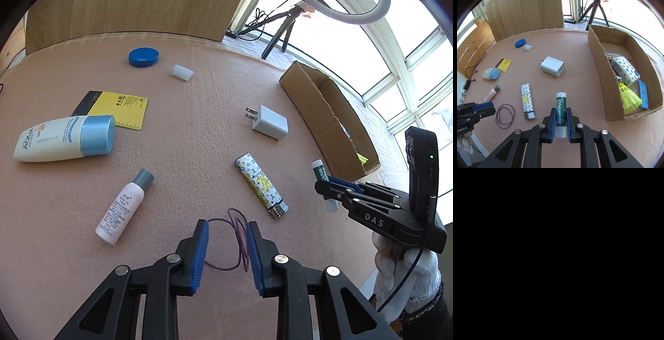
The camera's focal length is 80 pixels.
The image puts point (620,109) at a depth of 8.1 cm.
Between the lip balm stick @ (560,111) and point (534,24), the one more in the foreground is the lip balm stick @ (560,111).
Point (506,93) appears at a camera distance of 18.1 cm.
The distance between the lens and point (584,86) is 16.3 cm.
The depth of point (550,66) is 16.6 cm.
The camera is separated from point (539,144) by 5.3 cm.
